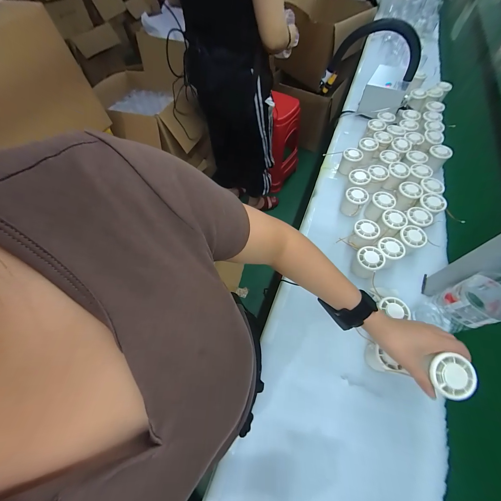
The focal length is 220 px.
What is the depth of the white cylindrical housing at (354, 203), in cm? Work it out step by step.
Edges: (353, 186), (353, 216)
Real span: about 7.8 cm
Span in the image = 216 - 186 = 30 px
Depth = focal length * real span / span in the image = 220 * 7.8 / 30 = 57.2 cm
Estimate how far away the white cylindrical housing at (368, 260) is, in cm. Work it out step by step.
Edges: (351, 262), (385, 261)
Real span: about 7.7 cm
Span in the image = sqrt((385 - 351)^2 + (262 - 261)^2) = 34 px
Depth = focal length * real span / span in the image = 220 * 7.7 / 34 = 49.8 cm
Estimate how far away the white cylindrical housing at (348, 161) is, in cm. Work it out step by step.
Edges: (356, 148), (343, 175)
Real span: about 8.9 cm
Span in the image = sqrt((356 - 343)^2 + (175 - 148)^2) = 30 px
Depth = focal length * real span / span in the image = 220 * 8.9 / 30 = 65.3 cm
